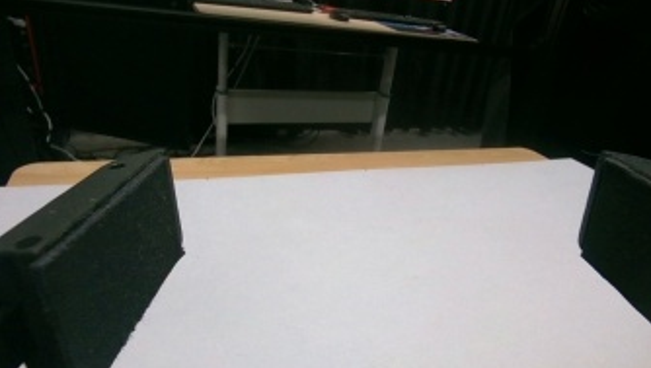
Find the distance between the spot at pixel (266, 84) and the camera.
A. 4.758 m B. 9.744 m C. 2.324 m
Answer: C
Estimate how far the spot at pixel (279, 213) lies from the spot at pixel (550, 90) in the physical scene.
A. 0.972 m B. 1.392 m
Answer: B
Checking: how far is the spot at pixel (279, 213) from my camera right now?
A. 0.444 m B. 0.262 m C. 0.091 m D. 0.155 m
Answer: A
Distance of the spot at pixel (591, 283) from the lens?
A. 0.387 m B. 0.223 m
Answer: A
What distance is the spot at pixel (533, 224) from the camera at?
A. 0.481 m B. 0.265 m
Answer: A
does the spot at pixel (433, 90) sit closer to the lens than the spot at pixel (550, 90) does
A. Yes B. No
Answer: B
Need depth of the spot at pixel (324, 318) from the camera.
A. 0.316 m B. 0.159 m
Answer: A
